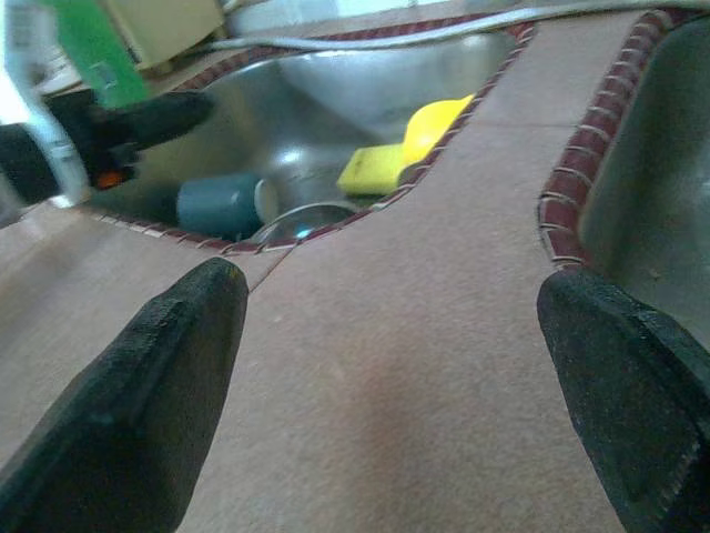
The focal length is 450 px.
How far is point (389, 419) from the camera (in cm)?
13.4
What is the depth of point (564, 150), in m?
0.210
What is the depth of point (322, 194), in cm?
54.5
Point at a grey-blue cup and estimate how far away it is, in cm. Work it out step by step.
Location: (223, 204)
Opposite edges: (176, 207), (259, 207)
Apparent size = 259 − 176 = 83 px
Actual size ≈ 9.1 cm
Depth = focal length × actual size ÷ apparent size = 450 × 9.1 ÷ 83 = 49.3 cm
